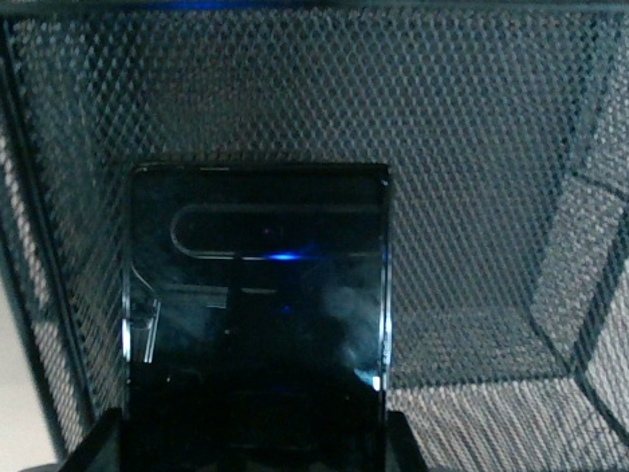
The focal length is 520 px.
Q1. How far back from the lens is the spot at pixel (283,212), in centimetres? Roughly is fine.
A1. From the viewpoint of this photo, the spot at pixel (283,212) is 13 cm away.

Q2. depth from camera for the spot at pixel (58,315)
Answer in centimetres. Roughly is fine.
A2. The depth of the spot at pixel (58,315) is 16 cm.

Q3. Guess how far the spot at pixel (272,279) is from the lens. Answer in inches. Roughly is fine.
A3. The camera sees the spot at pixel (272,279) at a depth of 5 in.

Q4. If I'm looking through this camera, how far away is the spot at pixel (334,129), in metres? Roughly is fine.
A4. The range from the camera to the spot at pixel (334,129) is 0.28 m.

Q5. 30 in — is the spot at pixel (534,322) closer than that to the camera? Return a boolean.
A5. true

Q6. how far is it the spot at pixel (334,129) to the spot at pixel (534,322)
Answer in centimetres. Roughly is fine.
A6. The direct distance between the spot at pixel (334,129) and the spot at pixel (534,322) works out to 18 cm.

